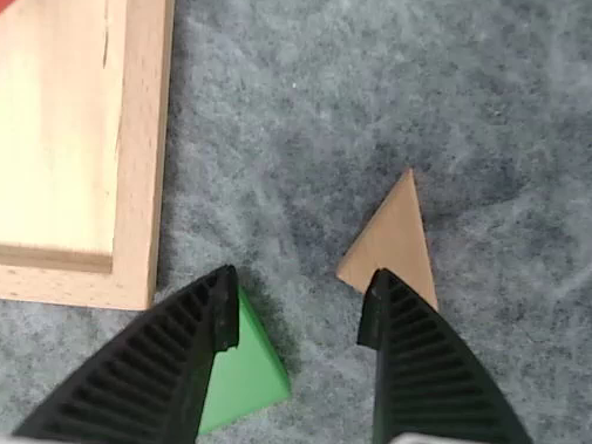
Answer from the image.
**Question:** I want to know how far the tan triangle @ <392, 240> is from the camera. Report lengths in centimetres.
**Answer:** approx. 14.0 cm

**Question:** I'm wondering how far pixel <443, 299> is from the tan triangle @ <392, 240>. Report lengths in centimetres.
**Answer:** approx. 2.6 cm

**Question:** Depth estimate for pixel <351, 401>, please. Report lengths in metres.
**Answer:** approx. 0.156 m

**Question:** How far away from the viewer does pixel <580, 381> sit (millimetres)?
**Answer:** approx. 159 mm

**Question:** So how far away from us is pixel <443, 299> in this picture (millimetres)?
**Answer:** approx. 152 mm

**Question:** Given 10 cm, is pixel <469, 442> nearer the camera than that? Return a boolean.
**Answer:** true

